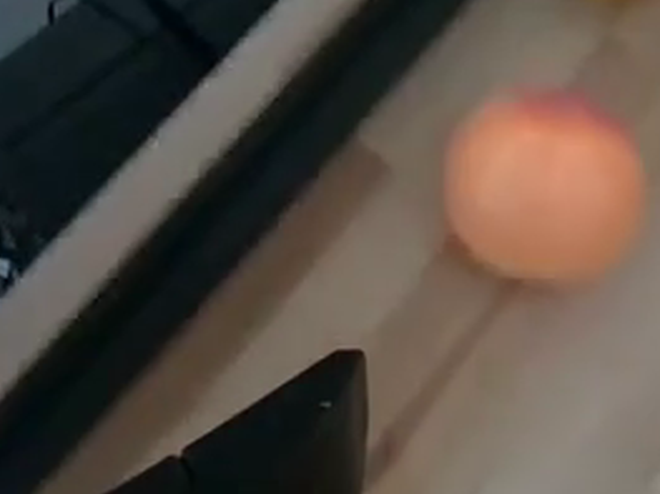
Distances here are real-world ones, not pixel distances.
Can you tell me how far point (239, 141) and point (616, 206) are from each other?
101 millimetres

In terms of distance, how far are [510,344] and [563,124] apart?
0.228 feet

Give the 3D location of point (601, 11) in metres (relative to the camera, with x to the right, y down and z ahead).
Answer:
(0.084, -0.073, 0.242)

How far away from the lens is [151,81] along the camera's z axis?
0.573m

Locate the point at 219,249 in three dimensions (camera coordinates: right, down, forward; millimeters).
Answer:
(-28, 1, 225)

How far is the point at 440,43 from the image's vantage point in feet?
0.795

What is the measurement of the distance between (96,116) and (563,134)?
1.446ft

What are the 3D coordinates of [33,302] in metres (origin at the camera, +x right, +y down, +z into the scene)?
(-0.075, 0.014, 0.229)

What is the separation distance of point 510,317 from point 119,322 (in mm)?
106

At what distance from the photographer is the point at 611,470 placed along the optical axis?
0.226m

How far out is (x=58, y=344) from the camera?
0.727ft

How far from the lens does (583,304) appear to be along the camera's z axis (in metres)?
0.232

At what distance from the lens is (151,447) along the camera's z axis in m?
0.232

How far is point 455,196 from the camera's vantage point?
0.677ft

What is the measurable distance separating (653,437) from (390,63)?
13.3cm

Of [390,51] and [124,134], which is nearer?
[390,51]

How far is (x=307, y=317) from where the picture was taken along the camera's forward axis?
23.4cm

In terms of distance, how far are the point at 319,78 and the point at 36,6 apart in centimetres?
98.0

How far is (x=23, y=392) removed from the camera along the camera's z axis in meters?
0.221

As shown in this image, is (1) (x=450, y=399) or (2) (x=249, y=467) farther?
(1) (x=450, y=399)

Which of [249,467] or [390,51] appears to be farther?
[390,51]

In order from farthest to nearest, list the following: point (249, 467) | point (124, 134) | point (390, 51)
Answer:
point (124, 134) → point (390, 51) → point (249, 467)

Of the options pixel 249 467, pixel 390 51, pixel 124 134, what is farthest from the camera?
pixel 124 134
